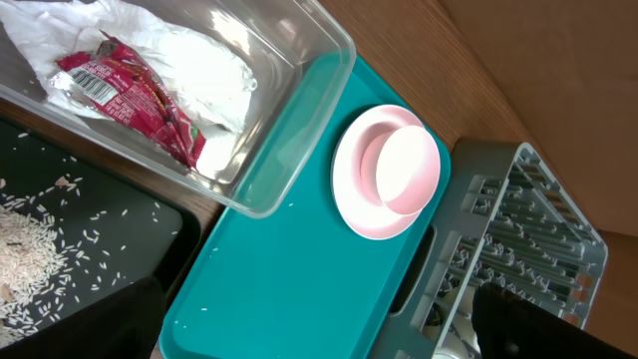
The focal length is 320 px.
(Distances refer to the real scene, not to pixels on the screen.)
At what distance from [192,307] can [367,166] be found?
26.1 centimetres

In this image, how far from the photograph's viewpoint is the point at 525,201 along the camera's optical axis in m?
0.628

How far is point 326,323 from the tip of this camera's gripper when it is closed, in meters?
0.389

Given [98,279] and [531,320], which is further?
[98,279]

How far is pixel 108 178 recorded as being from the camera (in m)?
0.294

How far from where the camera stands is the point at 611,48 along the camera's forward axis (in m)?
0.429

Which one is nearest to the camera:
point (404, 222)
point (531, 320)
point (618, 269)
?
point (531, 320)

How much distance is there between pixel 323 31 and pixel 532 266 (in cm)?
71.7

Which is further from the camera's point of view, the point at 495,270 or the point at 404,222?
the point at 495,270

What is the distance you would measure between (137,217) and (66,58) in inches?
5.84

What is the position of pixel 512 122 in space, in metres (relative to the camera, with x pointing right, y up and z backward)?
(0.383, 0.117, -0.641)

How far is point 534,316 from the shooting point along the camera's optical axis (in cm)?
7.1

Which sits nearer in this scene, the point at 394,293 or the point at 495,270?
the point at 394,293

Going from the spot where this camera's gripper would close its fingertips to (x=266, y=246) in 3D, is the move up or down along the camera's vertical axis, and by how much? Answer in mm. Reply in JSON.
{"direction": "down", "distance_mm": 45}

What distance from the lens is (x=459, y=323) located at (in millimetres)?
510

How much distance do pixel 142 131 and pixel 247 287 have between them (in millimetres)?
209

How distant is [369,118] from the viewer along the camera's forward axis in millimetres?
424

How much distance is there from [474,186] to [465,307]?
0.213 meters

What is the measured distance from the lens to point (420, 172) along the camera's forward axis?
0.483 metres

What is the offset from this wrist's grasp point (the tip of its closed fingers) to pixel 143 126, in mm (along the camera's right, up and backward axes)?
(-149, 80, -177)

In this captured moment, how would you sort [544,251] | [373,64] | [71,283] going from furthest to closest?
[544,251]
[373,64]
[71,283]

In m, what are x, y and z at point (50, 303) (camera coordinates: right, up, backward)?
(-0.239, -0.109, -0.283)

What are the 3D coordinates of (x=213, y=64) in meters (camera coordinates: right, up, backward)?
(-0.100, 0.109, -0.302)

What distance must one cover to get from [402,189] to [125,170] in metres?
0.357

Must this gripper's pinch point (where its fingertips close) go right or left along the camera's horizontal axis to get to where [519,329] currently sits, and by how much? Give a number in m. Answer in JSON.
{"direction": "right", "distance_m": 0.047}

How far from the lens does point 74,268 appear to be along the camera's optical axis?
0.289 meters

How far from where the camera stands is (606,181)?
2.293 feet
